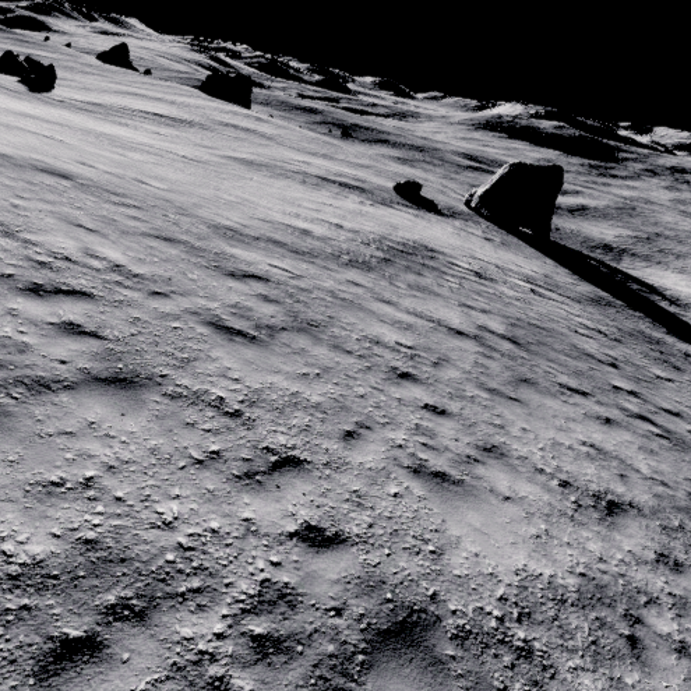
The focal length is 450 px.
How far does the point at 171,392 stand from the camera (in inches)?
219

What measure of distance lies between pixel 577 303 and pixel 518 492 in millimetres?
19819

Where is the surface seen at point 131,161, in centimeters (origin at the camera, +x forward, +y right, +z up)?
(1772, -856, 735)

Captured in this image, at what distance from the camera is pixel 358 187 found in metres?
35.2

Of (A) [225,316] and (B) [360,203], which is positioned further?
(B) [360,203]

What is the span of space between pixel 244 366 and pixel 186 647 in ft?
13.5

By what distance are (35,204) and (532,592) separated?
1087 centimetres

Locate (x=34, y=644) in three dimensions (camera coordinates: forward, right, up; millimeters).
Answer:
(2792, -2066, -1980)

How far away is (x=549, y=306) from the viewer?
20447 millimetres

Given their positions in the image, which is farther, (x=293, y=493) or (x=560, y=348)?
(x=560, y=348)

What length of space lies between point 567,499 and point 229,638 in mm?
6046

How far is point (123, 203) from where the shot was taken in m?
11.4

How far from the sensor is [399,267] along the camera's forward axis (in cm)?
1690

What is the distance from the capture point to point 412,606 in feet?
14.5

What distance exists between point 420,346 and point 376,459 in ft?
15.6

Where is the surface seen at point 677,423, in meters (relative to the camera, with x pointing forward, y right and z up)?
(13.07, 9.38, -2.23)

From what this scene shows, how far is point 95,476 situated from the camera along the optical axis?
13.3 ft

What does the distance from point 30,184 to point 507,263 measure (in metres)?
24.4

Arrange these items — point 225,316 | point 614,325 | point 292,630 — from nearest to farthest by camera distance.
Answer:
point 292,630 < point 225,316 < point 614,325

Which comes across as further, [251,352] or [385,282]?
[385,282]

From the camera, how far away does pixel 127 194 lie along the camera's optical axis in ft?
40.4

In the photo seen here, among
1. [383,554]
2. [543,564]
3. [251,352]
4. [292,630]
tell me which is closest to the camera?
[292,630]

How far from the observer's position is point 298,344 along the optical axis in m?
8.28
